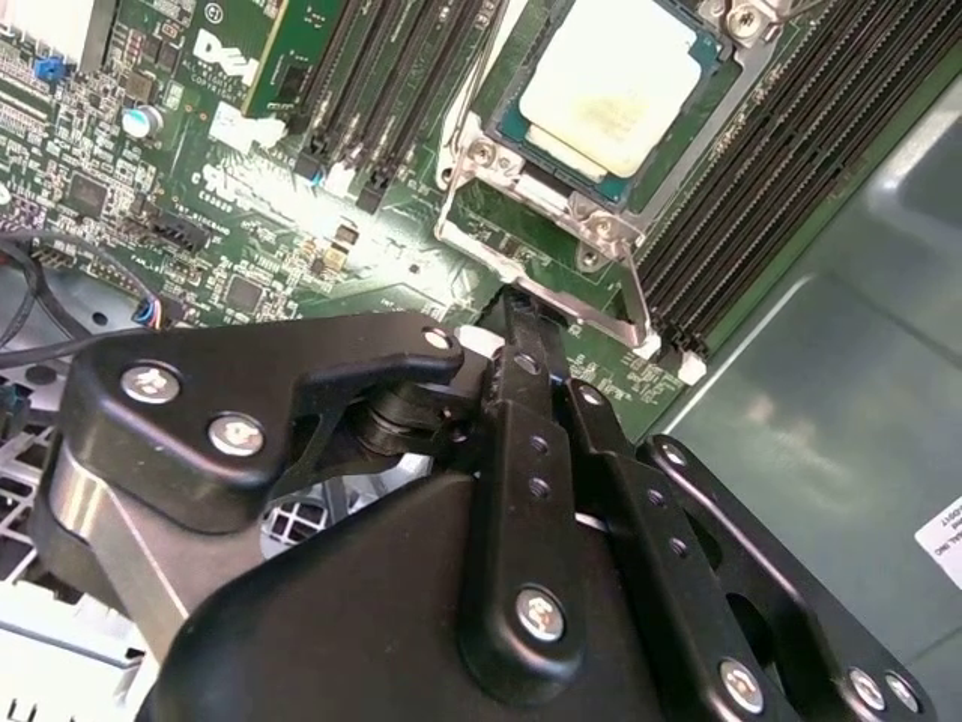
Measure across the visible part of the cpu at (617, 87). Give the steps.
True size ≈ 4.3 cm
Opposite edges: (548, 44), (672, 122)
Size in pixels = √((672 − 548)² + (122 − 44)²) = 146 px
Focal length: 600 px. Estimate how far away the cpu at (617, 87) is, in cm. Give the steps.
Distance from the camera = focal length × true size / size in pixels = 600 × 4.3 / 146 = 17.7 cm
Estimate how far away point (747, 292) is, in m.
0.21
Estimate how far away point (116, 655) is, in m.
0.19
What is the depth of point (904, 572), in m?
0.13
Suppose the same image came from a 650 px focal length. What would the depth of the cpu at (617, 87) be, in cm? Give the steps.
Distance from the camera = focal length × true size / size in pixels = 650 × 4.3 / 146 = 19.1 cm
